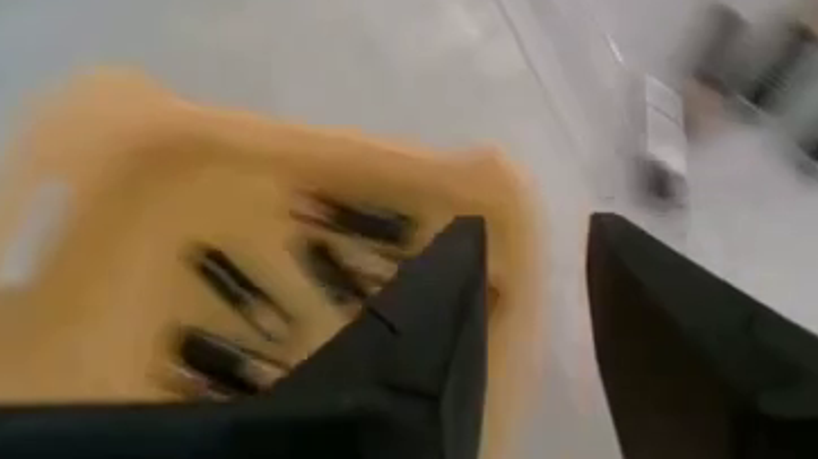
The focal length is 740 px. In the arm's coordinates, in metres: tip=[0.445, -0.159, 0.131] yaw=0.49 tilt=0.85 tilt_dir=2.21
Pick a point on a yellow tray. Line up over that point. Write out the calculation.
Yellow tray: at (145, 175)
Spot straight below the gripper: (573, 382)
Error right in the image ≈ -0.132 m
Error up in the image ≈ 0.061 m
Image right, in the arm's axes = (cos(yaw), sin(yaw)) = (cos(0.49), sin(0.49)) = (0.882, 0.471)
Image up, in the arm's axes = (-sin(yaw), cos(yaw)) = (-0.471, 0.882)
Move = error right × image right + error up × image up = -0.132 × (0.882, 0.471) + 0.061 × (-0.471, 0.882) = (-0.145, -0.008) m
New position = tip + move = (0.445, -0.159) + (-0.145, -0.008) = (0.300, -0.167) m
Length of the move = √((-0.145)² + (-0.008)²) = 0.145 m
Lined up to begin with (within 0.02 m)? 0.145 ≥ 0.02, so no
